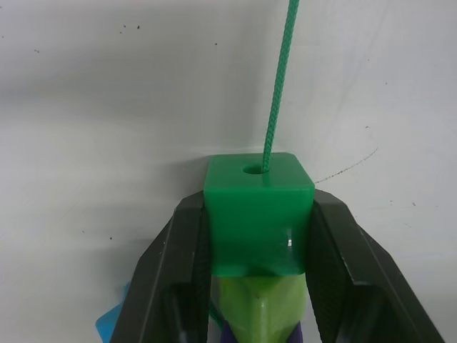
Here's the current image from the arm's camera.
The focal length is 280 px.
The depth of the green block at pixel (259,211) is 7 centimeters.
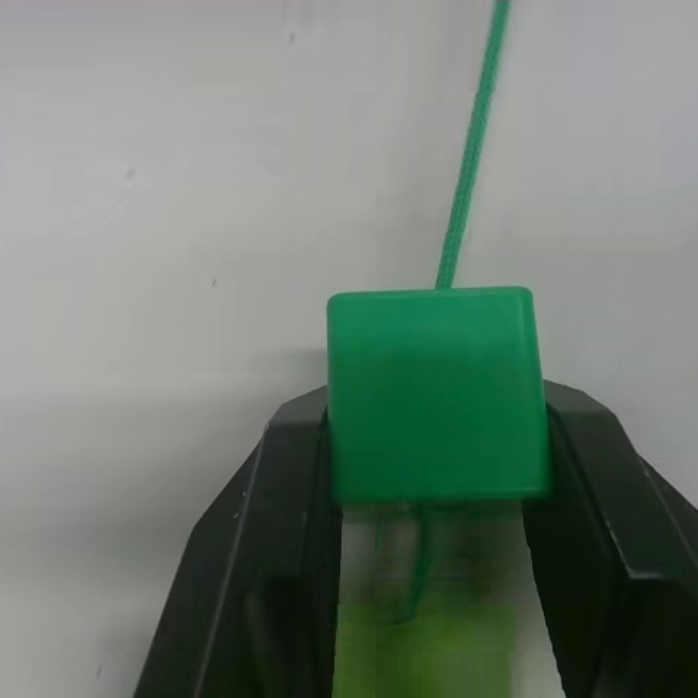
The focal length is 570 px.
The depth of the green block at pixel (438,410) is 7 centimeters.
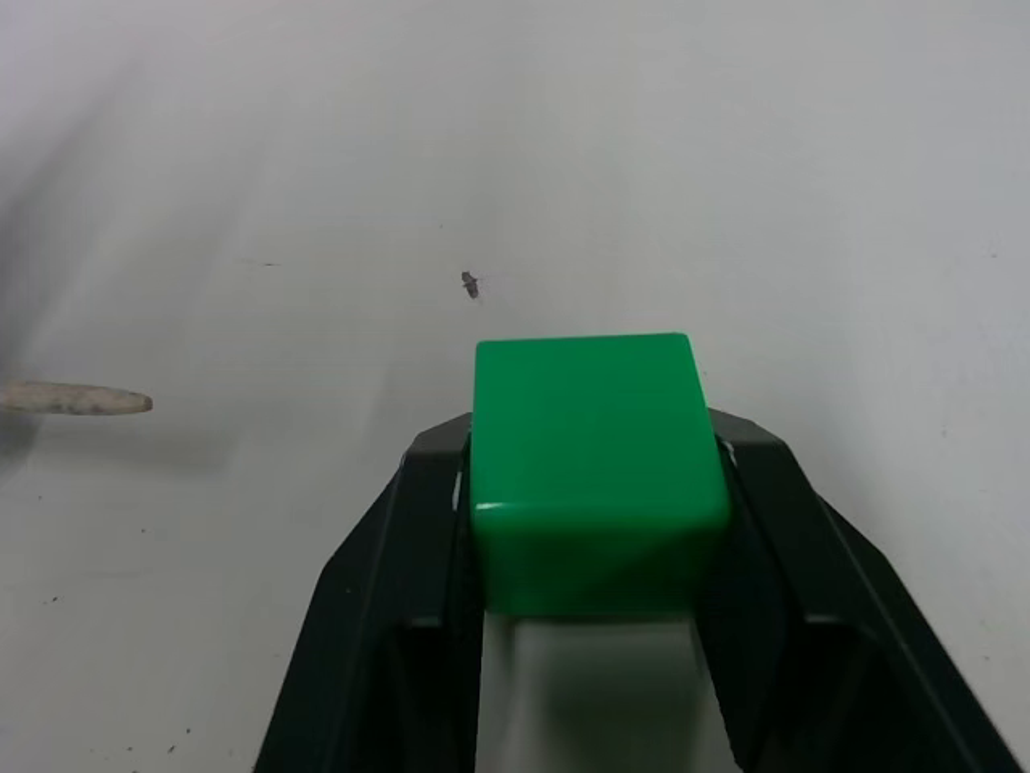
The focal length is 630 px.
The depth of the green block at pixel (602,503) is 7 centimeters.
